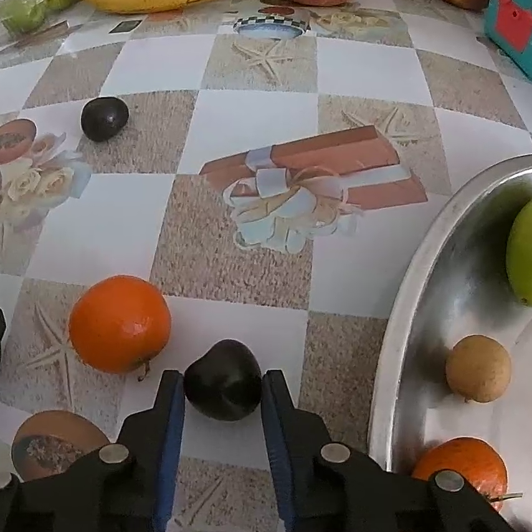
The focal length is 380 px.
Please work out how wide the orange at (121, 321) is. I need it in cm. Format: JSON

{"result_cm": 3.2}

